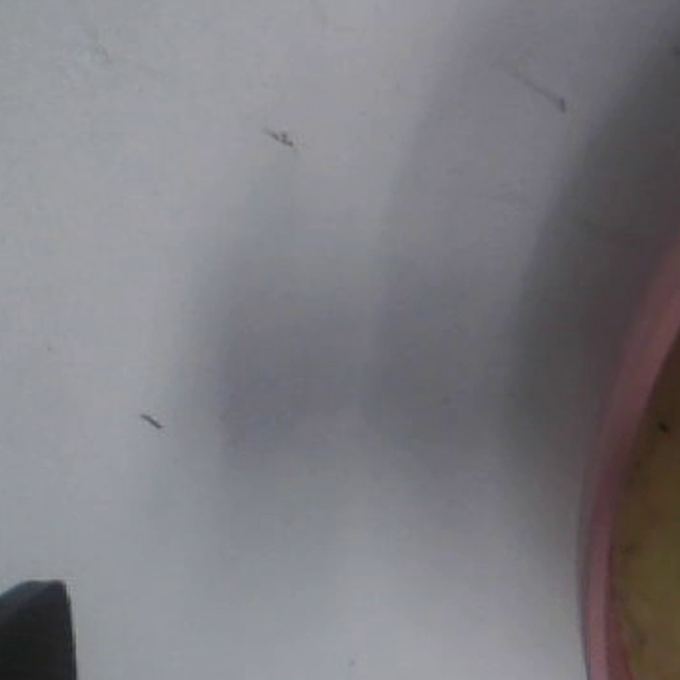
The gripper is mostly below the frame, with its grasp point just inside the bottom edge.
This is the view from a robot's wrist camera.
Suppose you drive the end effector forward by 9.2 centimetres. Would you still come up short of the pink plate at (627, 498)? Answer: No
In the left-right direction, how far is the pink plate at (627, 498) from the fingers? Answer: Laterally, the pink plate at (627, 498) lies away from the gripper tips by 1.4 inches to the right.
